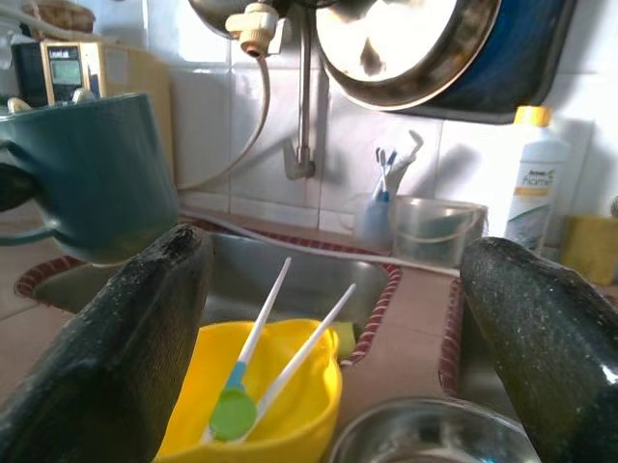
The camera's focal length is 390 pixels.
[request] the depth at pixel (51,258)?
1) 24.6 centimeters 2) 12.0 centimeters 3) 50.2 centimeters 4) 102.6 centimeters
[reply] 3)
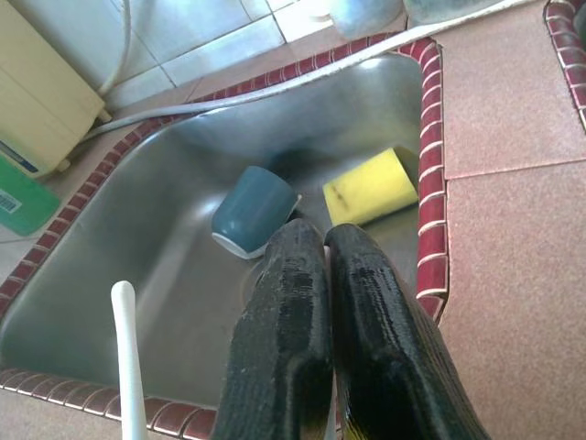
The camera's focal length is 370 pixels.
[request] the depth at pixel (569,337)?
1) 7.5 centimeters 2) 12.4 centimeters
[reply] 2)
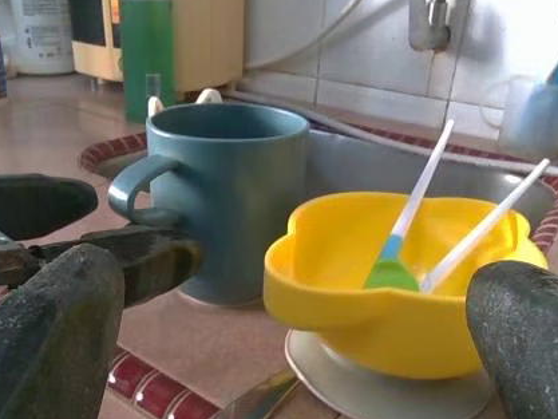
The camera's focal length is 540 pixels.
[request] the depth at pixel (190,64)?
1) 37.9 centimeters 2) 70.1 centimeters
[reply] 2)
